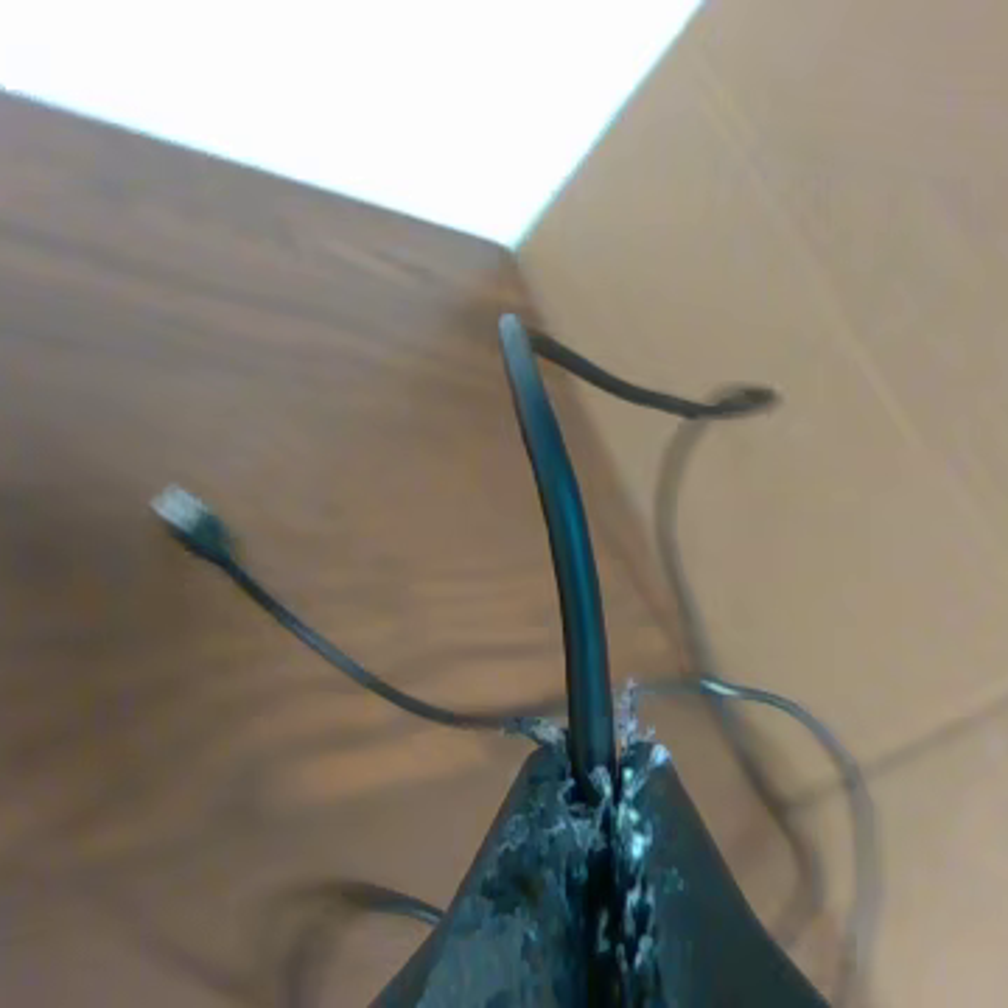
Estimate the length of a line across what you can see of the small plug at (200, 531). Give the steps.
Actual size ~ 3.7 cm
Opposite edges: (162, 492), (231, 562)
Apparent size = sqrt((231 - 162)**2 + (562 - 492)**2) = 98 px
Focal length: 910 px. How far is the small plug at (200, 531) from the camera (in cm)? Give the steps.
Distance from the camera = focal length * actual size / apparent size = 910 * 3.7 / 98 = 34.4 cm
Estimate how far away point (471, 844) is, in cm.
34.4
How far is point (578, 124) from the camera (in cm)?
57.0
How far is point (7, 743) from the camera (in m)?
0.262
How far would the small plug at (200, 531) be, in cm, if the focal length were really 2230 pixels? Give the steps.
Distance from the camera = focal length * actual size / apparent size = 2230 * 3.7 / 98 = 84.2 cm
